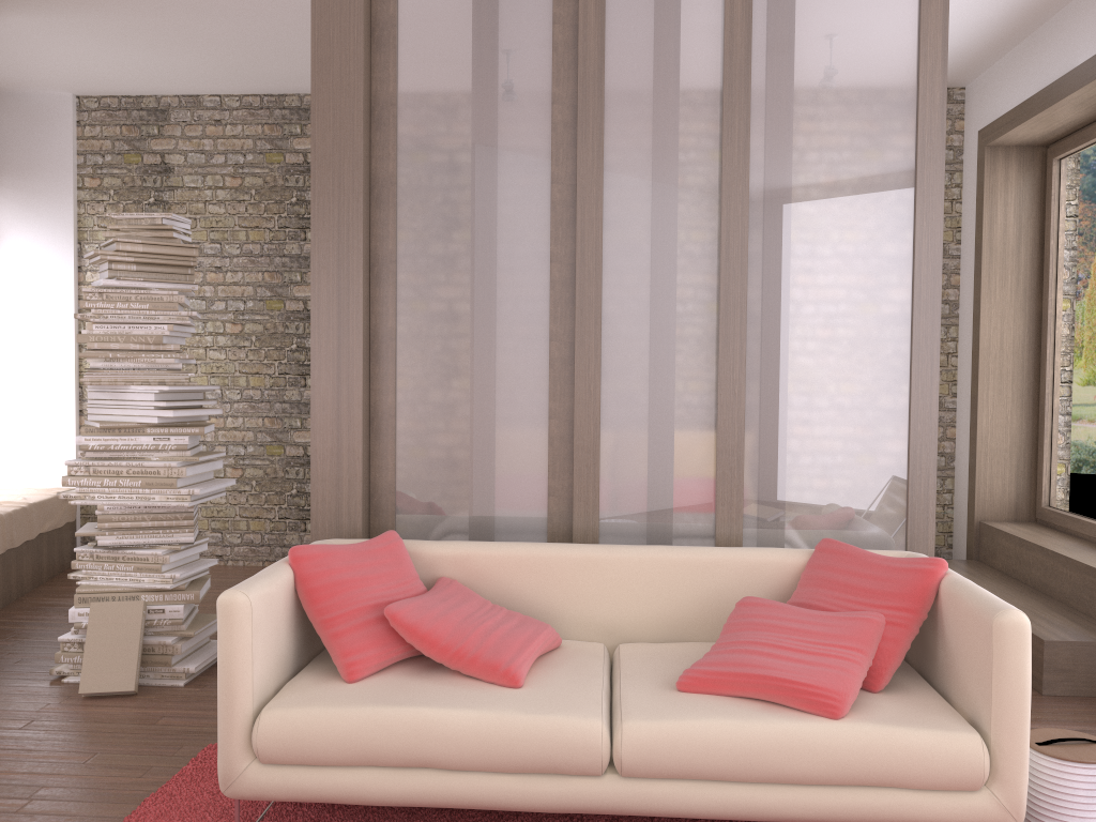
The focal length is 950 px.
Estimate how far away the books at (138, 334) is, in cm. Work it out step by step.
Edge pixels: (82, 333), (191, 335)
Physical span: about 50.1 cm
Span in the image = sqrt((191 - 82)^2 + (335 - 333)^2) = 109 px
Depth = focal length * physical span / span in the image = 950 * 50.1 / 109 = 436.7 cm
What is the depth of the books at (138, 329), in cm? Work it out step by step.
Edge pixels: (86, 328), (195, 330)
Physical span: about 50.2 cm
Span in the image = sqrt((195 - 86)^2 + (330 - 328)^2) = 109 px
Depth = focal length * physical span / span in the image = 950 * 50.2 / 109 = 437.5 cm
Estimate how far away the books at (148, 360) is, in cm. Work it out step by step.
Edge pixels: (87, 360), (196, 363)
Physical span: about 50.2 cm
Span in the image = sqrt((196 - 87)^2 + (363 - 360)^2) = 109 px
Depth = focal length * physical span / span in the image = 950 * 50.2 / 109 = 437.5 cm
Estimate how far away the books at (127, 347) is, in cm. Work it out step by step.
Edge pixels: (84, 345), (181, 347)
Physical span: about 44.4 cm
Span in the image = sqrt((181 - 84)^2 + (347 - 345)^2) = 97 px
Depth = focal length * physical span / span in the image = 950 * 44.4 / 97 = 434.8 cm
